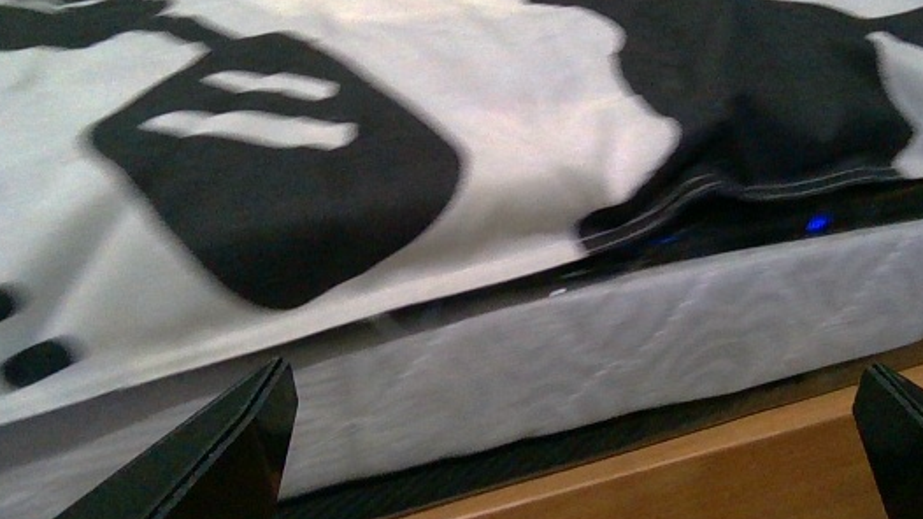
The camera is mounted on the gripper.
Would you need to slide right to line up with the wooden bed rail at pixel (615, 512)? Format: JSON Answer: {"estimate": true}
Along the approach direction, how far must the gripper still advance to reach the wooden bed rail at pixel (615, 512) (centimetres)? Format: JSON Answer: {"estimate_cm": 6.9}
